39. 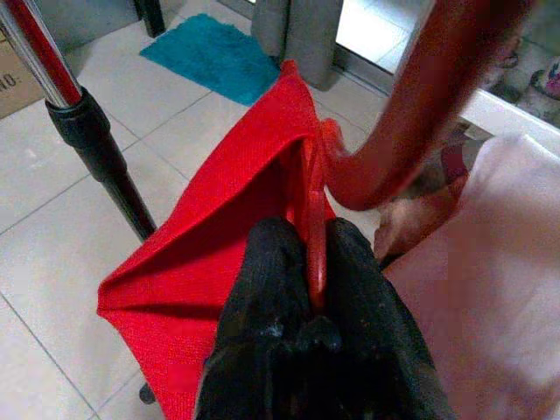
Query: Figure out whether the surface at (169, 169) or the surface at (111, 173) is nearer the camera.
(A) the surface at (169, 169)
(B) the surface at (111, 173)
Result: B
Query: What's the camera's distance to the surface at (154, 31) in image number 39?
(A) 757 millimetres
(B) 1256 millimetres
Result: B
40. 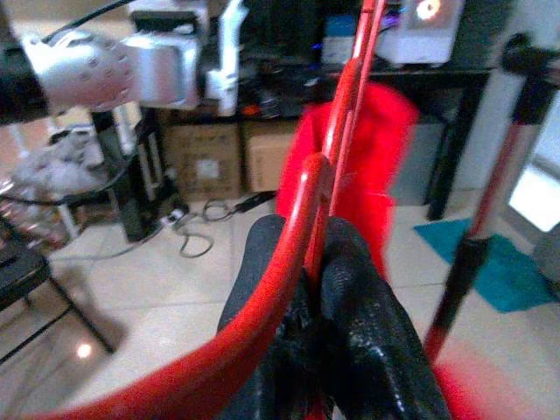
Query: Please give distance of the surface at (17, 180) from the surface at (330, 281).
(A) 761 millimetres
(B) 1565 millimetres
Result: B
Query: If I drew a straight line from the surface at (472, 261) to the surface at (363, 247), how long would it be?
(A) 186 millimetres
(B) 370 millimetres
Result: B
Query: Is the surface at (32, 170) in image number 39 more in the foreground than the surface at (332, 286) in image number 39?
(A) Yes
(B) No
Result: B
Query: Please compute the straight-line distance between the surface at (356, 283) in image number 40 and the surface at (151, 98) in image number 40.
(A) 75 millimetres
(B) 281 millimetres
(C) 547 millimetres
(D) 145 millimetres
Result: B
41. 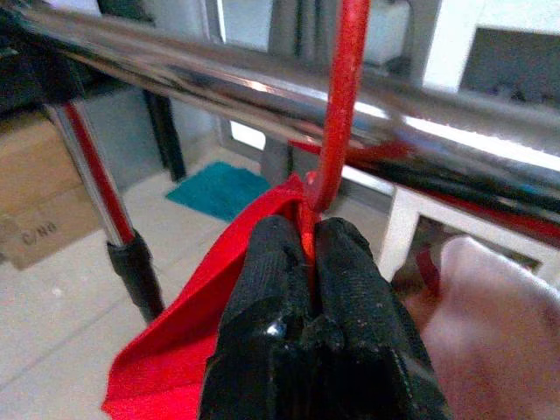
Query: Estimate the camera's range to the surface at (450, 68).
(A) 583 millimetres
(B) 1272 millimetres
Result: A
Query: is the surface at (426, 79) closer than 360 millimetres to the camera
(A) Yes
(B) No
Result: B
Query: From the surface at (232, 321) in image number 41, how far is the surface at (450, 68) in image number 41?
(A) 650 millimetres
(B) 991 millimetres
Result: A
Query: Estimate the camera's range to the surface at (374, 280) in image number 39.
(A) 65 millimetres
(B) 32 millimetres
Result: A
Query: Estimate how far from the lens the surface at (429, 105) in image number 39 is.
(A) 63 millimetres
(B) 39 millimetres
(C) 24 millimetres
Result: A
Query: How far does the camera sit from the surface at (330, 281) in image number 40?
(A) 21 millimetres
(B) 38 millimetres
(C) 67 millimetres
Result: C
